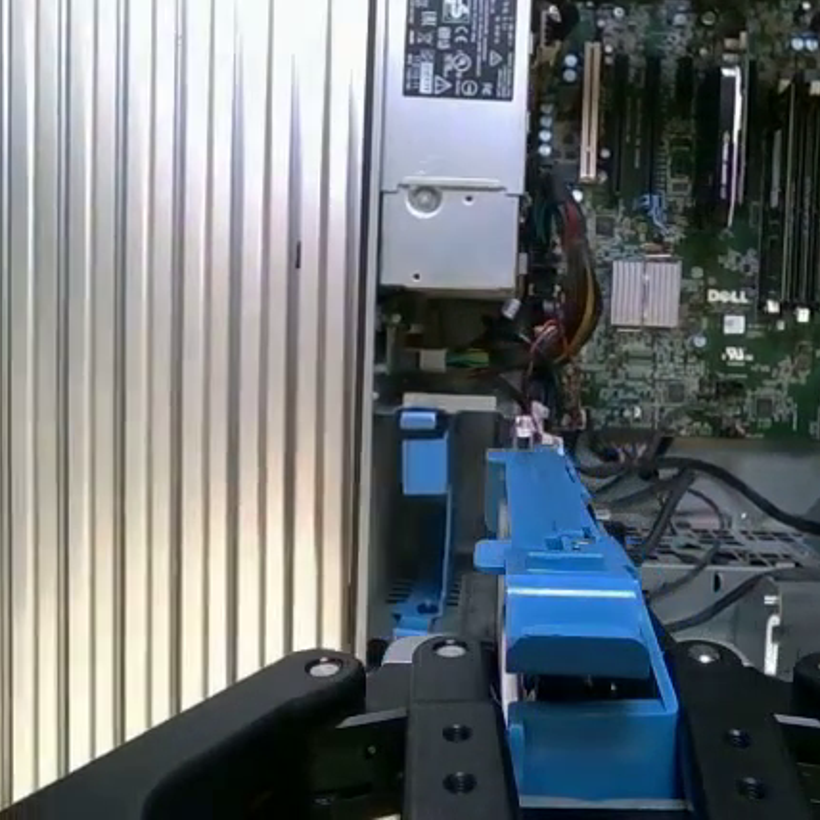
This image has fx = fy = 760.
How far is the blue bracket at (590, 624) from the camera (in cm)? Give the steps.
Physical span ≈ 2.1 cm
Endpoints: (503, 641), (648, 614)
Apparent span = √((648 − 503)² + (641 − 614)²) = 147 px
Distance = focal length × physical span ÷ apparent span = 760 × 2.1 ÷ 147 = 10.9 cm
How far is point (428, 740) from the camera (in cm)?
8.8
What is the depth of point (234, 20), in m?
0.52
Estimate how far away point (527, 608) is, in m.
0.10
